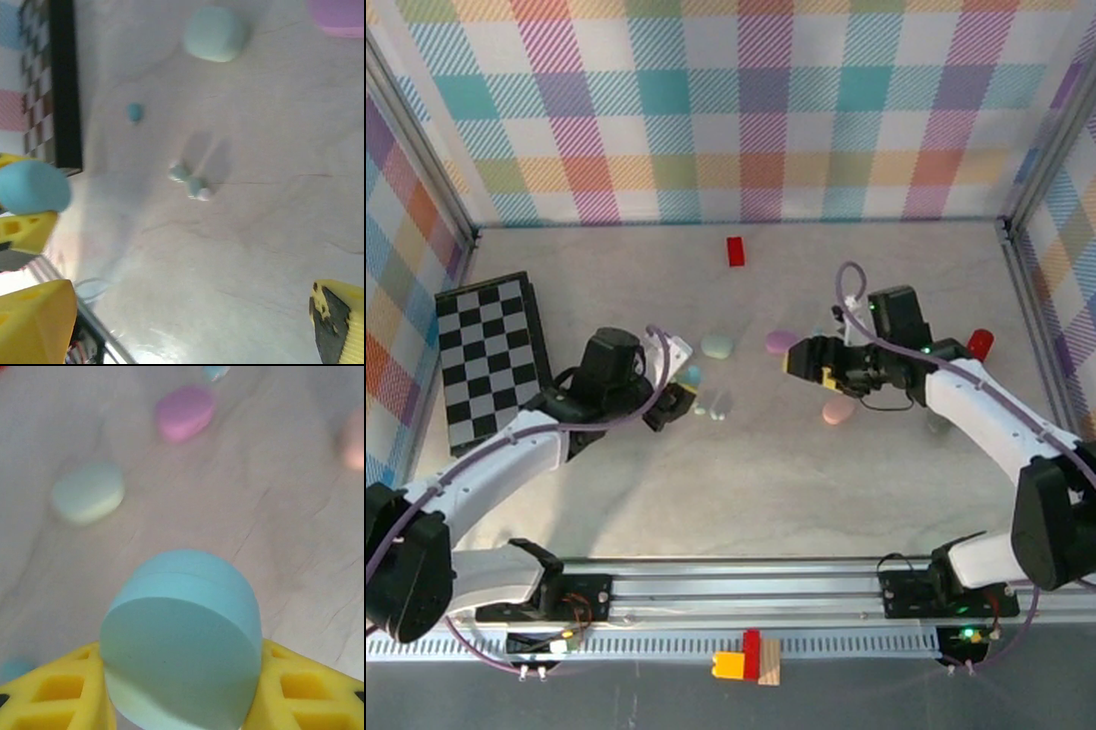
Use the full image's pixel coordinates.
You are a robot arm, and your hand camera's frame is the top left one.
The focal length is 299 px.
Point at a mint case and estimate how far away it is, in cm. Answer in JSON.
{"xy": [212, 34], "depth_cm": 24.4}
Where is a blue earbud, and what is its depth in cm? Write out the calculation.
Pixel: (134, 112)
Opposite edges: (135, 102), (135, 124)
Apparent span = 124 - 102 = 22 px
Real span ≈ 2.5 cm
Distance from the camera = focal length · real span / apparent span = 299 · 2.5 / 22 = 34.0 cm
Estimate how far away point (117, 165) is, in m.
0.41
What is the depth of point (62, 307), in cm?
8.5
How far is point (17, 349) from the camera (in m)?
0.06
